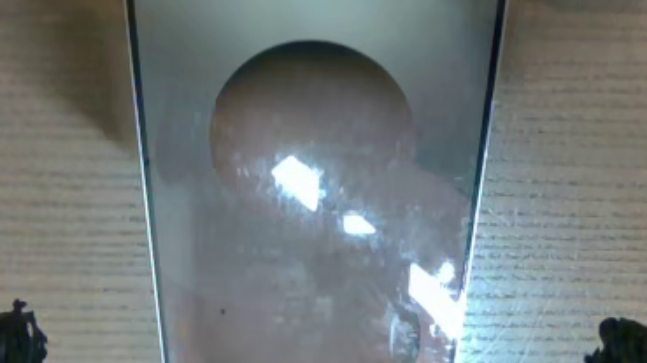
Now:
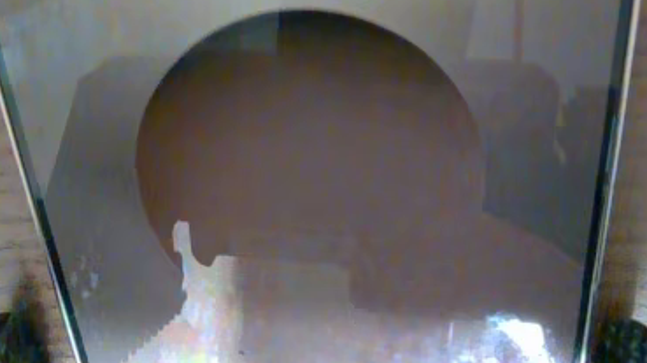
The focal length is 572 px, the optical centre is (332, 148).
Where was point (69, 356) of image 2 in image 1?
[137, 254]
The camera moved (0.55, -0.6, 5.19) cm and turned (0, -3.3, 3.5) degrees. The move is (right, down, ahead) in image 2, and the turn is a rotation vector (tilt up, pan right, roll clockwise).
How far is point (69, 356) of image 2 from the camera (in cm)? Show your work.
Match in image 1: (137, 254)
Lens distortion: small
With the camera's turn undone = (137, 254) rotated by (0, 3.3, -3.5) degrees = (180, 263)
Shift in x = 180 - 69 = 111 px
Pixels from centre = 180 - 332 = -152 px
Depth = (focal length * move right - pixels from centre * move ahead) / shift = (572 * 0.55 - (-152) * 5.19) / 111 = (314.6 - (-788.88)) / 111 = 1103.48 / 111 = 9.9 cm
